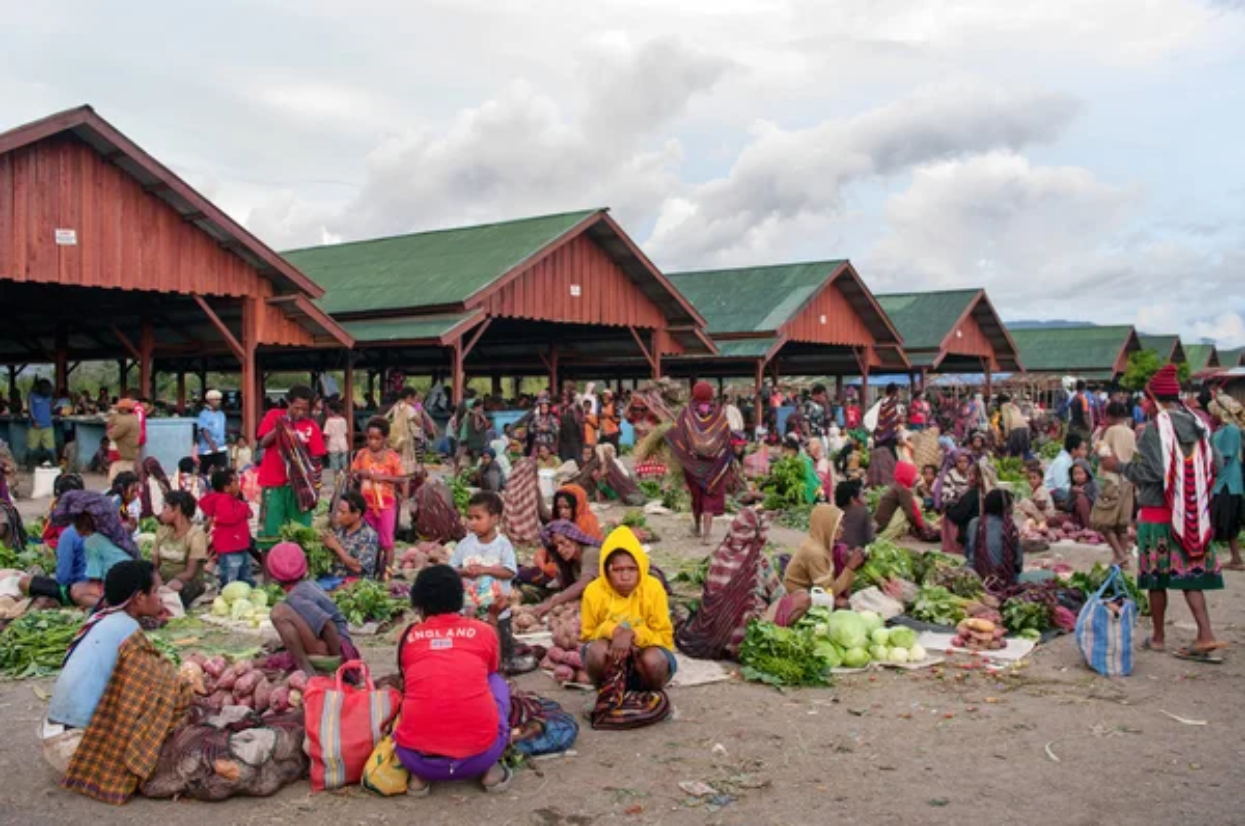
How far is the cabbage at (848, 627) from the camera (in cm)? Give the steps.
Opposite edges: (827, 630), (868, 630)
Actual span ~ 27.2 cm
Span in the image = 868 - 827 = 41 px
Focal length ~ 1040 px
Depth = focal length * actual span / span in the image = 1040 * 27.2 / 41 = 690.0 cm
